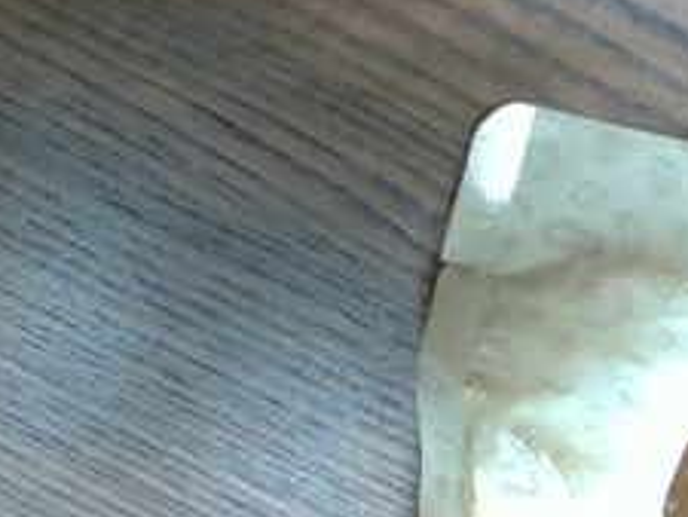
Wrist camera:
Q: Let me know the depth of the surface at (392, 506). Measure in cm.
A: 19.8 centimetres
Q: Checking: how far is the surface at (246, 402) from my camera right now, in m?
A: 0.190 metres
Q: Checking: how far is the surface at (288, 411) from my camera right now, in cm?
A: 19.0 centimetres
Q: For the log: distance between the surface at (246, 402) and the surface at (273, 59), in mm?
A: 66 millimetres
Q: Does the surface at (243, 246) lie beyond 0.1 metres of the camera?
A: yes
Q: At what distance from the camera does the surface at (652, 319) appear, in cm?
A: 17.3 centimetres
